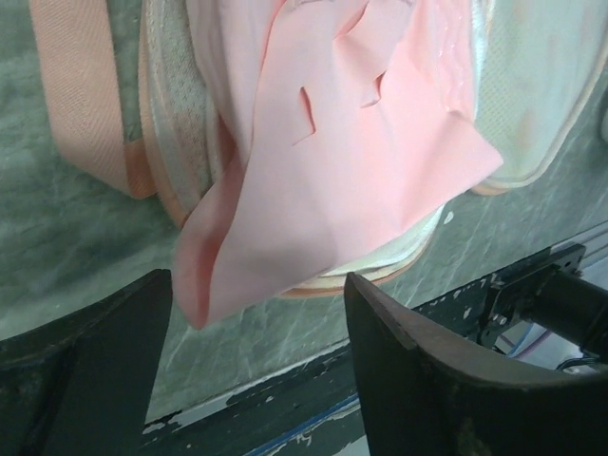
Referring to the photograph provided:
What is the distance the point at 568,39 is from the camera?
1.000 feet

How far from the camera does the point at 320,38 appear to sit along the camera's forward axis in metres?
0.127

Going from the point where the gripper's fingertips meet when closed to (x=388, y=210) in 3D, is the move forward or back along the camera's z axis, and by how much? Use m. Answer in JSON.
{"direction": "forward", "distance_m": 0.026}

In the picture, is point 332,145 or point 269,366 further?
point 269,366

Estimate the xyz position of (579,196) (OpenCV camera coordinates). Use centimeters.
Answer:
(29.1, -3.4, 45.2)

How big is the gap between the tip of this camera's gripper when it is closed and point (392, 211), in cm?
6.6

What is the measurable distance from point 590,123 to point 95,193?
0.427m

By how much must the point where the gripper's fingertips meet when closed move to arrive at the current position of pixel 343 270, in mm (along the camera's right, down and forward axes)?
(33, -1, 26)

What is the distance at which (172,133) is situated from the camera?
0.455 feet

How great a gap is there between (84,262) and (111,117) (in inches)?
2.21

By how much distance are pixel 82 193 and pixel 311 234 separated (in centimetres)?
8.2

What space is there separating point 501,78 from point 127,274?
0.243 meters

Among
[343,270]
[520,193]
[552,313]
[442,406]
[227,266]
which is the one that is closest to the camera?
[442,406]

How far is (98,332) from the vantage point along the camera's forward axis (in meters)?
0.085

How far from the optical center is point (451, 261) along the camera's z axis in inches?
13.05

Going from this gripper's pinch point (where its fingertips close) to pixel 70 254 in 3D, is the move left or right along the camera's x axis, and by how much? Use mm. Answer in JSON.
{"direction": "left", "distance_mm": 68}

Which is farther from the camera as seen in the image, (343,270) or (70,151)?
(343,270)

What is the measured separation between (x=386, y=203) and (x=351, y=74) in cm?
5.5

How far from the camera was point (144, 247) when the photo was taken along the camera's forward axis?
161 mm

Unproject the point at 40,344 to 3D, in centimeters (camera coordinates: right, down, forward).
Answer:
(-5.1, 2.3, 7.6)

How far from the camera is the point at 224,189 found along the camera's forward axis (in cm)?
12.8

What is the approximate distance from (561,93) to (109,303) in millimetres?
335

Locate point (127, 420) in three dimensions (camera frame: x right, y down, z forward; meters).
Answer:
(-0.045, 0.049, 0.101)

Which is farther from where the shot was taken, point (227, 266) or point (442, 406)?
point (227, 266)

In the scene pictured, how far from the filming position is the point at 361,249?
0.551 ft

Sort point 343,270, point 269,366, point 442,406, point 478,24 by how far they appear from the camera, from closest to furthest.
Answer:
point 442,406, point 343,270, point 478,24, point 269,366

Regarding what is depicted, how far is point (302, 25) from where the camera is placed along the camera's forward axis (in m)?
0.123
